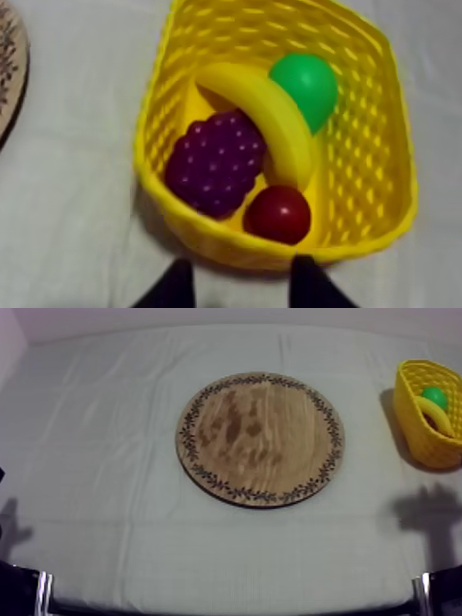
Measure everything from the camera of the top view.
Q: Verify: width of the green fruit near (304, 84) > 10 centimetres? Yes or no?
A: no
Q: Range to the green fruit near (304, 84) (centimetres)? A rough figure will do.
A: 32 centimetres
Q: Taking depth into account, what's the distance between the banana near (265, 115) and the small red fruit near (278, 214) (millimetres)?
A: 76 millimetres
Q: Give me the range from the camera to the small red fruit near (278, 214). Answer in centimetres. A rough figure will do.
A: 29 centimetres
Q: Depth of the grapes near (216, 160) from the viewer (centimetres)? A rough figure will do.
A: 29 centimetres
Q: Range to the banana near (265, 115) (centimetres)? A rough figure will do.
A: 31 centimetres
